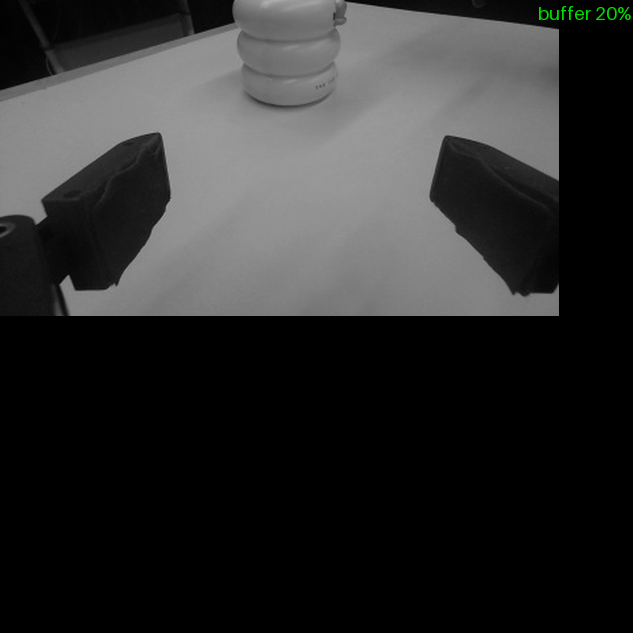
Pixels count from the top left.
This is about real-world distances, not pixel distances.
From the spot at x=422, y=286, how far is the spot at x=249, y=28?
approximately 9 inches
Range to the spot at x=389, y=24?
approximately 21 inches
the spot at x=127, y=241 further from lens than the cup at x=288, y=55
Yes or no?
no
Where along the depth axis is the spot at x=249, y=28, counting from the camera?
approximately 10 inches
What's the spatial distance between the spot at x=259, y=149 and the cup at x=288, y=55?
approximately 4 inches
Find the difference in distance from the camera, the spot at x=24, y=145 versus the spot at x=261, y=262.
approximately 4 inches
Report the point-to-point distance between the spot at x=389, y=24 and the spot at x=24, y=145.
approximately 22 inches
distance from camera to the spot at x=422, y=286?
approximately 6 inches
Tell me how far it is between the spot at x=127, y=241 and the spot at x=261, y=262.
approximately 4 inches
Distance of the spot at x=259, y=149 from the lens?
approximately 10 inches
